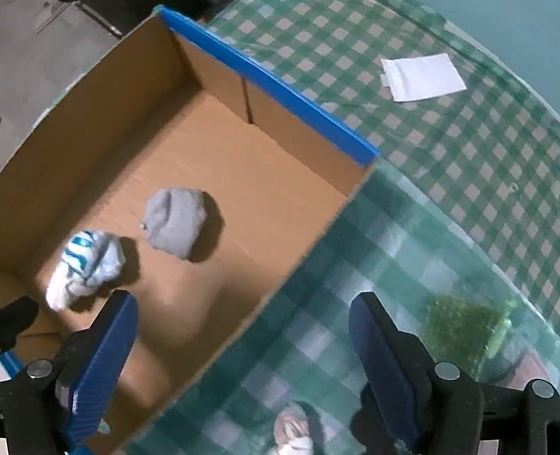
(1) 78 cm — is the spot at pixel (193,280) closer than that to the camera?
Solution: yep
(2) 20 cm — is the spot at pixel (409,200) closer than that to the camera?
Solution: nope
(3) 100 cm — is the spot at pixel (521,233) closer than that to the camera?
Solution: yep
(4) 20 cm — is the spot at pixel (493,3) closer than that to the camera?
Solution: nope
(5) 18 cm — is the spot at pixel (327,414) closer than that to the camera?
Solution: nope
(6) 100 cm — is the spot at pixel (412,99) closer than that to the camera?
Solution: yep
